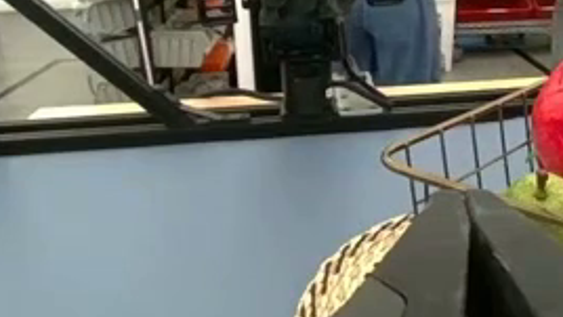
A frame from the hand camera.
### what's the real distance the point at (x=503, y=265) to the point at (x=131, y=223)
I need it in cm. Digits only.
52.5

### Distance between the point at (x=536, y=244) and the point at (x=274, y=112) please
I need it in cm. Digits only.
70.4

### Which is the closer of the two, the point at (x=131, y=223) or the point at (x=536, y=244)?
point at (x=536, y=244)

### Straight-line distance, the point at (x=480, y=301) to the point at (x=141, y=32) in cm? Digits only.
263.6

### Which is the closer of the two, the point at (x=480, y=301) or the point at (x=274, y=112)?
point at (x=480, y=301)

